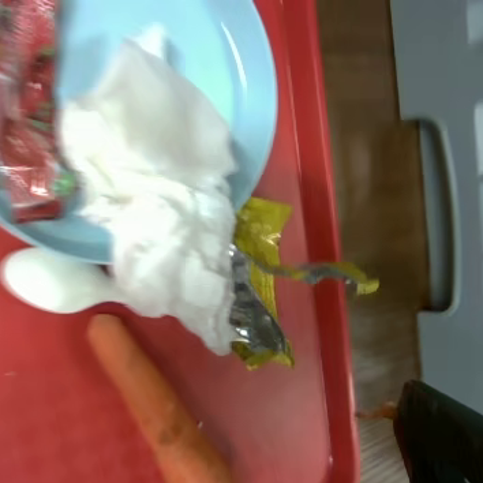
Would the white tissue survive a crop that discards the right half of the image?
Yes.
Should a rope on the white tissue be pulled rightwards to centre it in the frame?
Yes.
